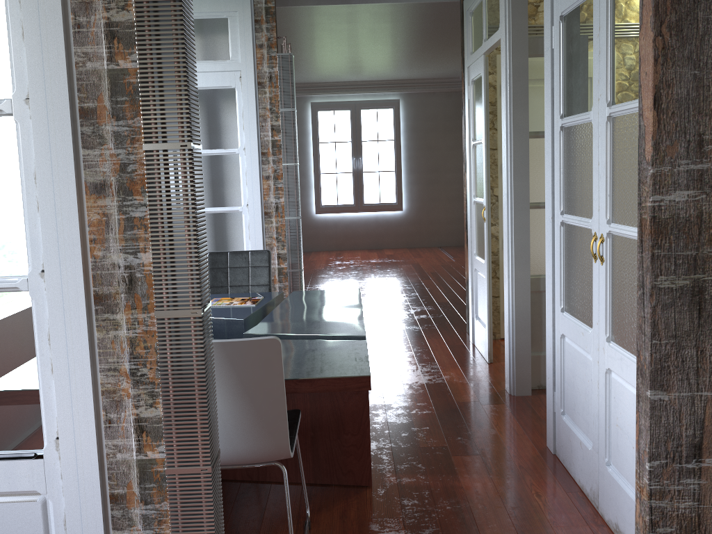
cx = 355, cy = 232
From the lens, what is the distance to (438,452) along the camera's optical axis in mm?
3081

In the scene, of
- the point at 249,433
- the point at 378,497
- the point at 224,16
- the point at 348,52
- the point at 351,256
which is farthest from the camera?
the point at 351,256

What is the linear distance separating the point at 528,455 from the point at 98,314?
229 cm

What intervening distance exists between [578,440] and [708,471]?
1.27 m

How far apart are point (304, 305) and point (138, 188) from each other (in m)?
2.13

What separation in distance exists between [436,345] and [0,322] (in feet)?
12.5

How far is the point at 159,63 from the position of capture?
1.44 m

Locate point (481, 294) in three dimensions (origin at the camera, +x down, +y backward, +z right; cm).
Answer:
(47, -464, 95)

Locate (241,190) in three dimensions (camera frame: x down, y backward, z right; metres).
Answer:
(-0.32, -4.61, -0.86)

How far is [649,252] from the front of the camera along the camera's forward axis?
1.42m

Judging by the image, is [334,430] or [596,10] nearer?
[596,10]

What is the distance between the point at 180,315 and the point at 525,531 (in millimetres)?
1704

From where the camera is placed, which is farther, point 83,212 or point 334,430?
point 334,430

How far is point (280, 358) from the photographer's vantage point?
6.23ft

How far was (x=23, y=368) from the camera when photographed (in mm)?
1551

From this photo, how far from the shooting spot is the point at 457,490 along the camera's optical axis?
2709 mm

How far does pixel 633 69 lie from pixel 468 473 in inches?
74.3

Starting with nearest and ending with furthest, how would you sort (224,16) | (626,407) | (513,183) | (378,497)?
(626,407) < (378,497) < (513,183) < (224,16)

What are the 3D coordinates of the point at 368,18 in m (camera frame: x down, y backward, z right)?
(-2.23, -6.42, 0.13)

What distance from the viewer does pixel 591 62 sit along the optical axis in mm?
2431

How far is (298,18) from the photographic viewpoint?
20.7 feet

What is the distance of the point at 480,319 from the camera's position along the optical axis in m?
4.75

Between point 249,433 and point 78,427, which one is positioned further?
point 249,433
